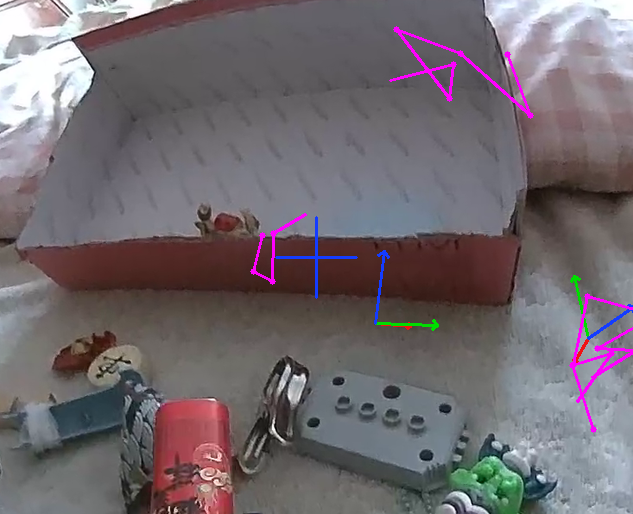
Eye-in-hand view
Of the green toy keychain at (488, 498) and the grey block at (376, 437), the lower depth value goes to the green toy keychain.
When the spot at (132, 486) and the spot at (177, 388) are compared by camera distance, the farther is the spot at (177, 388).
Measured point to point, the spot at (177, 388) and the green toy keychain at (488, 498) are 5.8 inches apart.
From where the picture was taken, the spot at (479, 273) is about 9.3 inches away.
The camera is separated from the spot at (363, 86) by 14.2 inches.
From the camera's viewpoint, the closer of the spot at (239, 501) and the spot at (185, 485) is the spot at (185, 485).
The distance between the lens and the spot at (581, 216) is 11.7 inches.
